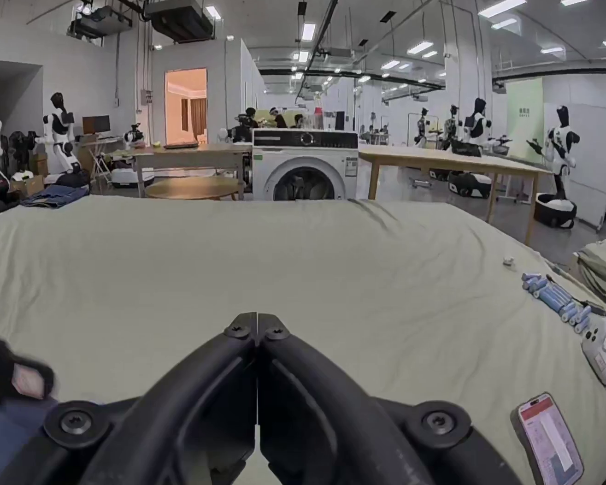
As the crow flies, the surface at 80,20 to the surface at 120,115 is 2461 mm.
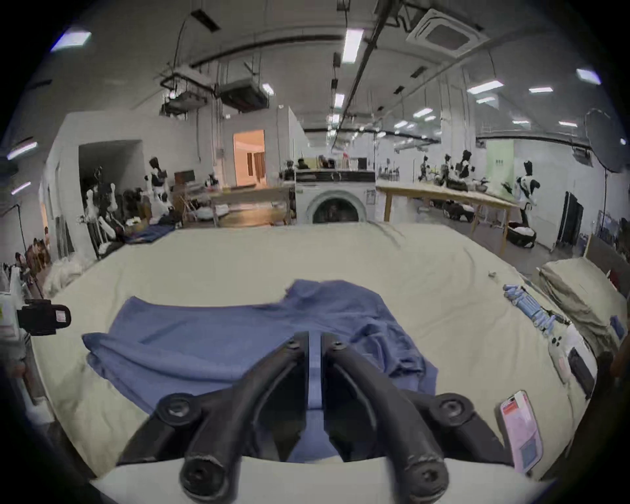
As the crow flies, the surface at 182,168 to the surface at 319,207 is 5422 mm.
